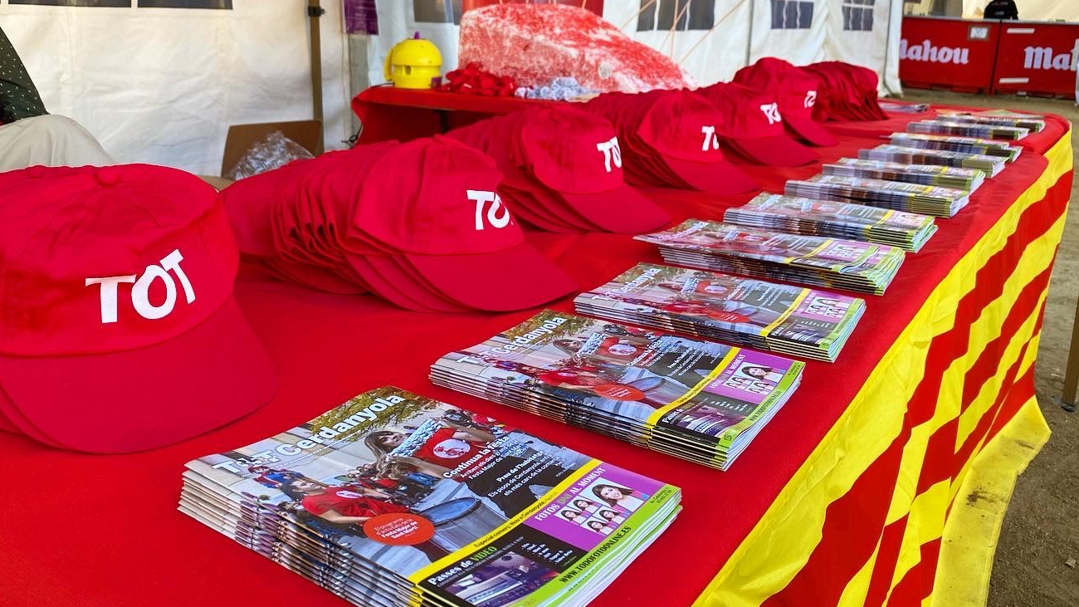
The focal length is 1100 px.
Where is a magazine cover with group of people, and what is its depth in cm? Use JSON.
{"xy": [628, 383], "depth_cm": 71.5}
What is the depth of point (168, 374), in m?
0.677
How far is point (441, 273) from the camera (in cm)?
87.5
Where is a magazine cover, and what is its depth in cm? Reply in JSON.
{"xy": [448, 516], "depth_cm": 57.3}
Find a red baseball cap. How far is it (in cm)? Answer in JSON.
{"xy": [454, 227], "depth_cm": 88.5}
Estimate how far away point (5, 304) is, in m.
0.637
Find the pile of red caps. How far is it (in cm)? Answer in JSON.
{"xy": [394, 227], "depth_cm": 87.2}
